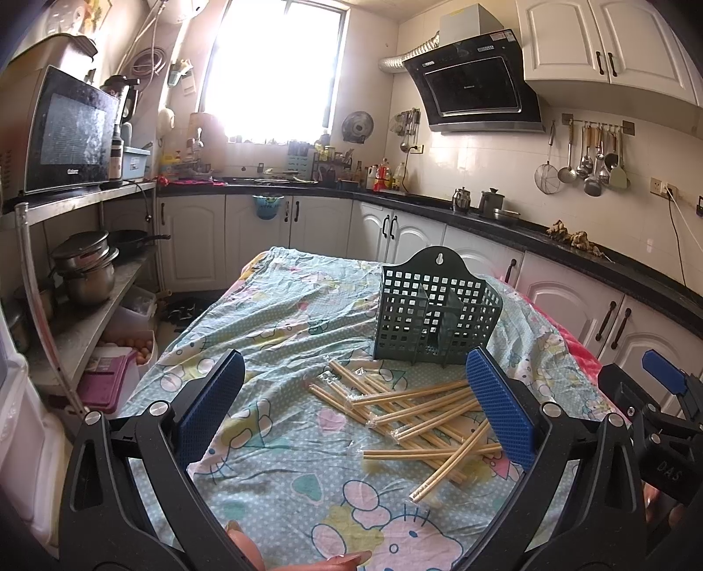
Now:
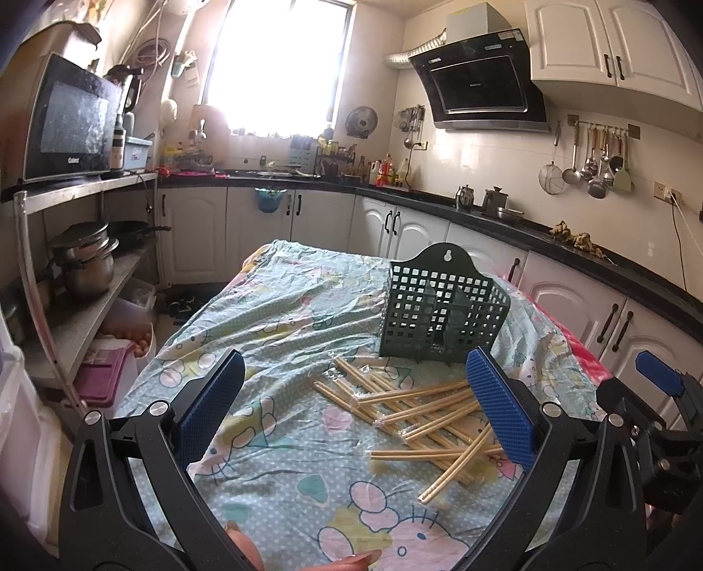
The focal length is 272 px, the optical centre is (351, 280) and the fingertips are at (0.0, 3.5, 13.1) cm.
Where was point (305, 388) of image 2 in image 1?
[300, 391]
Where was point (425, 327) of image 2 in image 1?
[419, 330]
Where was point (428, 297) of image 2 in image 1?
[421, 300]
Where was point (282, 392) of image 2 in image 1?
[278, 395]
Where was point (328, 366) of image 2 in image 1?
[323, 369]
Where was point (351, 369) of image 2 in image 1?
[345, 372]
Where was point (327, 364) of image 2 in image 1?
[323, 368]
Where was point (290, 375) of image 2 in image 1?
[286, 379]
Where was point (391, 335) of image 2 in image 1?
[385, 339]
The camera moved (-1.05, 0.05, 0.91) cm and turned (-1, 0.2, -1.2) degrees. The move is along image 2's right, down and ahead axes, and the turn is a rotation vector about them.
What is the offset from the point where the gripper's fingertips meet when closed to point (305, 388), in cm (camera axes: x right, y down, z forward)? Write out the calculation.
In image 1: (300, 391)
Lens distortion: small
With the camera's turn undone = (300, 391) rotated by (1, -0.2, 1.2) degrees = (297, 384)
Parallax in x = 297 − 305 = -8 px, too small to triangulate
Depth by eye ≈ 29.3 cm
Right of the camera ≈ -5.3 cm
Down from the camera ≈ 12.5 cm
From the fingertips = (right, down, depth) − fingertips = (-5.3, 12.5, 29.3) − (0.0, 3.5, 13.1) = (-5.3, 9.0, 16.2) cm
Would closing now pinch that exact spot? no
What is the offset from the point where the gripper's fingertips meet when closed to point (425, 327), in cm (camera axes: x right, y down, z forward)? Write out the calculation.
In image 1: (419, 330)
Lens distortion: small
With the camera's turn undone = (419, 330) rotated by (1, -0.2, 1.2) degrees = (417, 326)
Parallax in x = 417 − 425 = -8 px, too small to triangulate
Depth by eye ≈ 35.4 cm
Right of the camera ≈ 10.1 cm
Down from the camera ≈ 6.5 cm
From the fingertips = (right, down, depth) − fingertips = (10.1, 6.5, 35.4) − (0.0, 3.5, 13.1) = (10.1, 3.0, 22.3) cm
Would closing now pinch that exact spot? no
